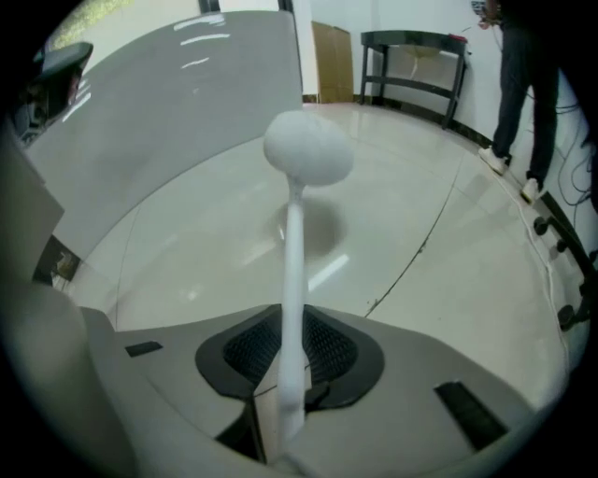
* **the spot at pixel (x=232, y=112) distance to camera:** 16.6 inches
* **camera range to the spot at pixel (x=199, y=280):** 7.0 inches
* **the spot at pixel (x=206, y=284) depth from viewpoint:** 6.9 inches
* **camera-nearest of the spot at pixel (x=369, y=135) and the spot at pixel (x=209, y=294):** the spot at pixel (x=209, y=294)
* **farther-by the spot at pixel (x=242, y=178) vs the spot at pixel (x=340, y=187):** 2.5 inches
